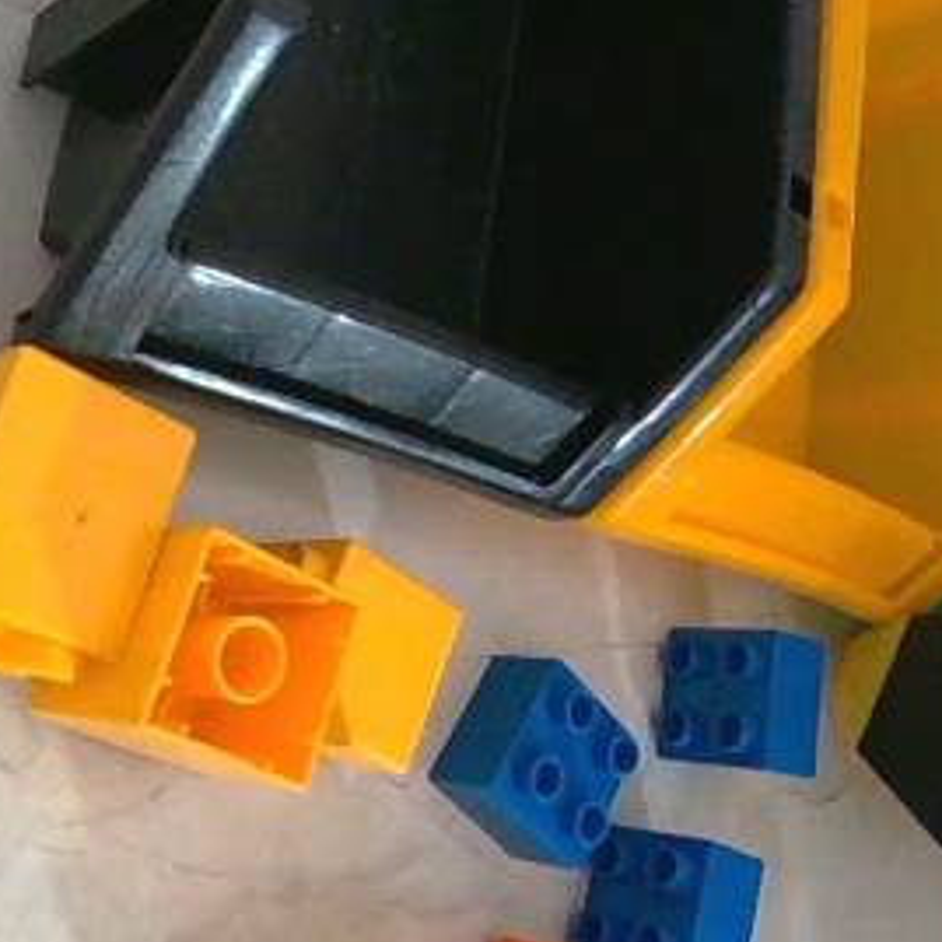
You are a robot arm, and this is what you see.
The real-world width of the blue brick @ [537, 761] is close to 0.035 metres.
The yellow-orange bin @ [919, 411] and the black bin @ [435, 61] sit about 0.154 metres from each other.
The scene depth at the black bin @ [435, 61] is 0.297 metres.
The estimated depth of the blue brick @ [537, 761] from the camera is 0.269 metres.
